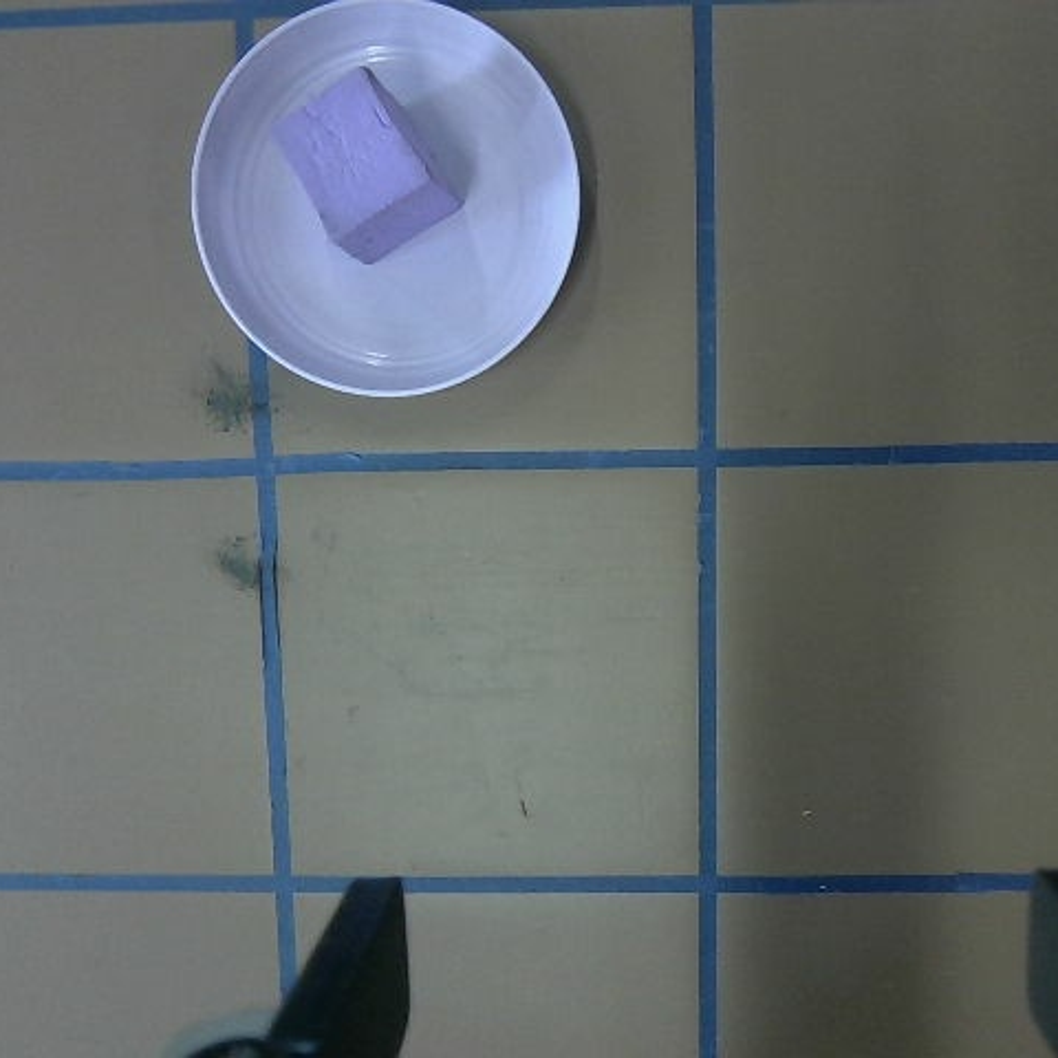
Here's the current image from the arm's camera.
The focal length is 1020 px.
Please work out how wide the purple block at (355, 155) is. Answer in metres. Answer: About 0.057 m.
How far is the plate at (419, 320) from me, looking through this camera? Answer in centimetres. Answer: About 54.3 cm.
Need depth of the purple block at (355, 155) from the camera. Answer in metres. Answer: About 0.477 m.
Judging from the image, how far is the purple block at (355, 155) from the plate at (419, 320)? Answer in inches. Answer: About 3.7 in.
